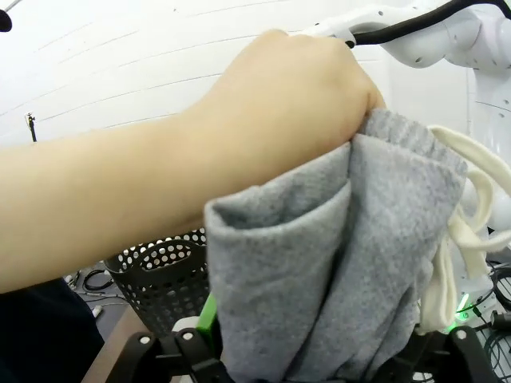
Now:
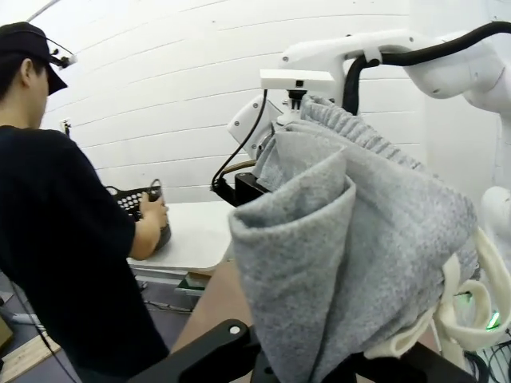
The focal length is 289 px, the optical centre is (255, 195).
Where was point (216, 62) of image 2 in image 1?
[177, 50]
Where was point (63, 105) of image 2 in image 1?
[30, 100]
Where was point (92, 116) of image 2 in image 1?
[57, 109]
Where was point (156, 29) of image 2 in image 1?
[118, 20]
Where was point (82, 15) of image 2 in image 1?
[49, 9]
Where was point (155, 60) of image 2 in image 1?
[117, 50]
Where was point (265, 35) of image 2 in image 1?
[225, 21]
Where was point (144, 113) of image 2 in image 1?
[107, 104]
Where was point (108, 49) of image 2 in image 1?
[73, 42]
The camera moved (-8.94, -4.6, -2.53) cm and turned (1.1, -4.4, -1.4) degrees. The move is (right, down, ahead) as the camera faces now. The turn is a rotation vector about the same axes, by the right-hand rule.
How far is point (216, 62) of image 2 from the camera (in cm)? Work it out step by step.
In image 1: (177, 50)
Lens distortion: too large to triangulate
Depth ~ 154.9 cm
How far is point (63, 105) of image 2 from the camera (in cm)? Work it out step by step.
In image 1: (30, 100)
Lens distortion: too large to triangulate
Depth ~ 180.2 cm
